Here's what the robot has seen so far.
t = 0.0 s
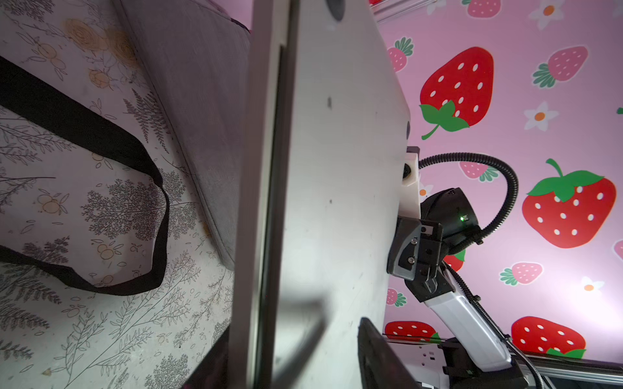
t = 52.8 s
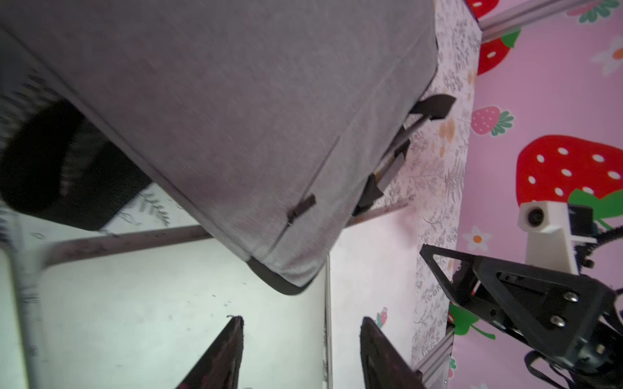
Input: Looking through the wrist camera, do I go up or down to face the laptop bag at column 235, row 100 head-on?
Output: up
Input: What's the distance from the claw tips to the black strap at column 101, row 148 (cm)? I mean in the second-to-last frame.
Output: 26.7 centimeters
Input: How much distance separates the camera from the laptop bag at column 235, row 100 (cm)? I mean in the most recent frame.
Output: 13.4 centimeters
